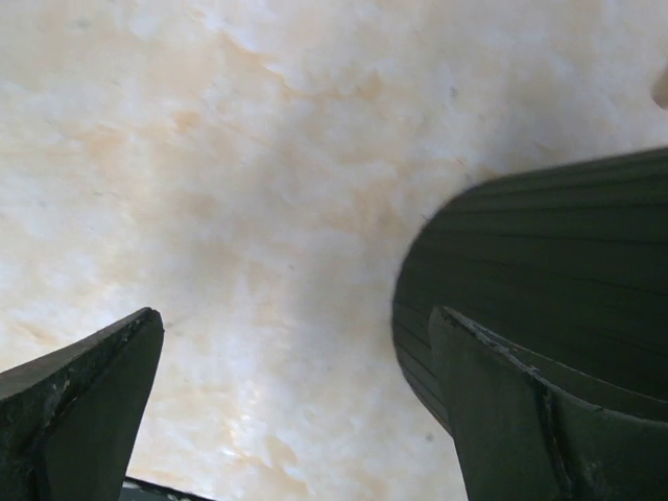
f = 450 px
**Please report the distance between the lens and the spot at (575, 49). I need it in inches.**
Depth: 13 inches.

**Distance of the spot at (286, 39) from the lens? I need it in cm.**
Its depth is about 26 centimetres.

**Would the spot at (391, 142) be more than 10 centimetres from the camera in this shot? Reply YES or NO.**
YES.

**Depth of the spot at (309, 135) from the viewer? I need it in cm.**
The camera is 27 centimetres from the spot at (309, 135).

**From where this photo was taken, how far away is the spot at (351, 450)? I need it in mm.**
Depth: 304 millimetres.

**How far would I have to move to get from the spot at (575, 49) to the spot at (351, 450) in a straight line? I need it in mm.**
I get 316 millimetres.

